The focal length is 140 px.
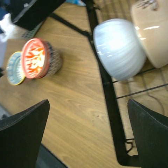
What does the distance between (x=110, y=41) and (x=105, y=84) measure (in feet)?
0.309

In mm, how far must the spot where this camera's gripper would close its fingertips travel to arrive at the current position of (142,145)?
68

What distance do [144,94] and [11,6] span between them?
26.8 centimetres

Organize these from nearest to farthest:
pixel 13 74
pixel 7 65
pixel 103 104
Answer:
1. pixel 103 104
2. pixel 13 74
3. pixel 7 65

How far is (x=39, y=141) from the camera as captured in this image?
12.7 cm

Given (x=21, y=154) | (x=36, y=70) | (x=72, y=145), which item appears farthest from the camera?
(x=36, y=70)

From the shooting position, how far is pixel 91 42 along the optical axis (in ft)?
0.876

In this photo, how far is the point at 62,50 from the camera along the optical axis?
463 mm

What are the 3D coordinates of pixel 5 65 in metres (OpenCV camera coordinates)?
(-0.400, -0.094, 0.728)

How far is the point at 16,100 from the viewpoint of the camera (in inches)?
24.83

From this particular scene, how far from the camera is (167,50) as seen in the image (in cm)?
18.3

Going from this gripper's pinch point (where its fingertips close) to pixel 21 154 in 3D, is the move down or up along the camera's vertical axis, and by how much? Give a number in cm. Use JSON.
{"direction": "down", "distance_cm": 2.8}

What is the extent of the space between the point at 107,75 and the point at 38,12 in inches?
7.63

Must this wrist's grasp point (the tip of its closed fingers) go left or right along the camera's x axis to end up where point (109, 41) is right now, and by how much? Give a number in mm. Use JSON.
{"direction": "right", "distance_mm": 36}

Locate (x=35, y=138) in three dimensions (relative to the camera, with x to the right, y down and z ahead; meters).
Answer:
(-0.041, 0.046, 0.117)

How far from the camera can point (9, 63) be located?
53.7 centimetres

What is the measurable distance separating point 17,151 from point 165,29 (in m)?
0.205

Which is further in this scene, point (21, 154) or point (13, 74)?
point (13, 74)

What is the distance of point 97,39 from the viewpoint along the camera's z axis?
223 millimetres

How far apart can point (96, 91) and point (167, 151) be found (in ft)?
0.989

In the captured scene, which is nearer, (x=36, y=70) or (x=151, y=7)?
(x=151, y=7)

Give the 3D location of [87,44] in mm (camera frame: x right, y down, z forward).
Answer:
(9, -113, 401)

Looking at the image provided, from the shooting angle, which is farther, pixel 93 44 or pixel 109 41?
pixel 93 44

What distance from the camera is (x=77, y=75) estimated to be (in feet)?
1.360

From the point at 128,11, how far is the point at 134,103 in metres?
0.290

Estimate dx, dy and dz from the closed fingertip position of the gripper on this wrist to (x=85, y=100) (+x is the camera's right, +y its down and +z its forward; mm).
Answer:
(2, 25, 238)

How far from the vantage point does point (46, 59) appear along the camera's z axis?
0.381 meters
